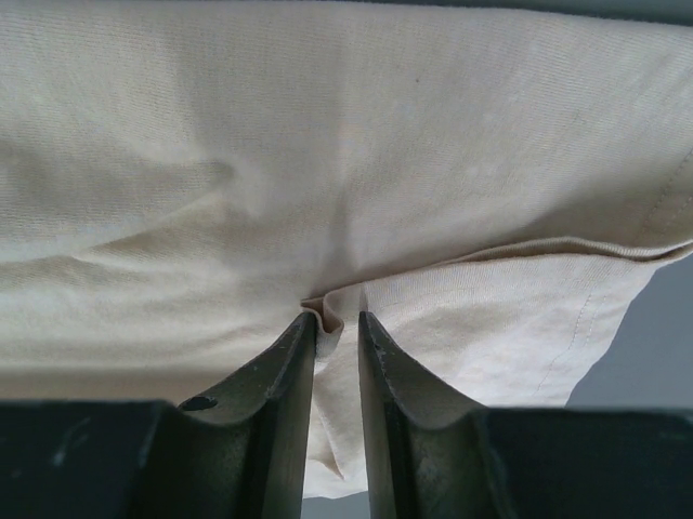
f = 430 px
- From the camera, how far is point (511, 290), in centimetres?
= 15.2
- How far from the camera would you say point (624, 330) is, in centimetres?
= 19.5
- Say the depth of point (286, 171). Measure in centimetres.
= 11.8
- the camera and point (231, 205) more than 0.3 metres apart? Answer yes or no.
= No
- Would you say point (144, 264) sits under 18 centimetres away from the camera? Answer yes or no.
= Yes
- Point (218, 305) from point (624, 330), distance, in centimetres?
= 18.1
